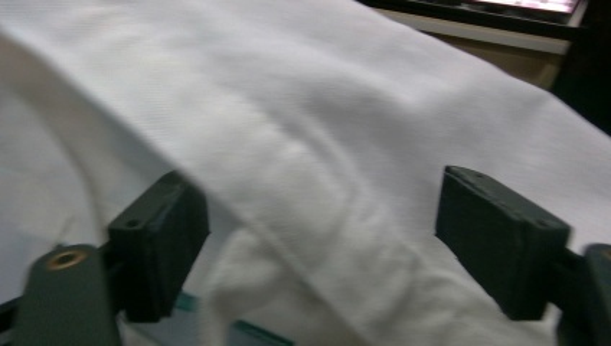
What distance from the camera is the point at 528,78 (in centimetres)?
142.6

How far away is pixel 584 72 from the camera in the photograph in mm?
1043

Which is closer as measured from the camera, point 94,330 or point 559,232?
point 94,330

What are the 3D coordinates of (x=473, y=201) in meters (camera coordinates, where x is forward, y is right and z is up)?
(0.085, 0.046, -0.008)

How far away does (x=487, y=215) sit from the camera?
8.0 cm

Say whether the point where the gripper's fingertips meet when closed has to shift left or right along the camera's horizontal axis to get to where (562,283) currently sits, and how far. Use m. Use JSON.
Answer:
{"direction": "right", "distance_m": 0.046}

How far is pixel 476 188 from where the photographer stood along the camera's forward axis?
0.282 ft

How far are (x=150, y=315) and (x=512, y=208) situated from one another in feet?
0.288

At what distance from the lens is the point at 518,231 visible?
70 millimetres

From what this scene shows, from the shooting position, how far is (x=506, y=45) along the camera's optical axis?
1389mm

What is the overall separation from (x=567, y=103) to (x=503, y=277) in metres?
1.376

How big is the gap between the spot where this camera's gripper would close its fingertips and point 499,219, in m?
0.053

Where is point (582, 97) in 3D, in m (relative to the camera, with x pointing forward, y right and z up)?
(1.057, 0.945, 0.256)

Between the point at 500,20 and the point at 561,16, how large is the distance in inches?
32.74

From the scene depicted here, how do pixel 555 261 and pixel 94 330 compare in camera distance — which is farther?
pixel 555 261

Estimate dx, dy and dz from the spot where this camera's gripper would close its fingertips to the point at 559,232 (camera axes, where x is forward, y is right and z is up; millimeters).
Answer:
(-46, 46, -6)

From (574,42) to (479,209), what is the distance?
137.9cm

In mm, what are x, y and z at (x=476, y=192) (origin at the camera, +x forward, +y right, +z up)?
(84, 46, -5)

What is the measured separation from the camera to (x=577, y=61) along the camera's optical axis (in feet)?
3.458

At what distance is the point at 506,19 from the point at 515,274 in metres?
1.253

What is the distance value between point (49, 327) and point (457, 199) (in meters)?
0.096

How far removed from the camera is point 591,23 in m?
1.013

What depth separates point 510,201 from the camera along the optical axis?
0.078 metres
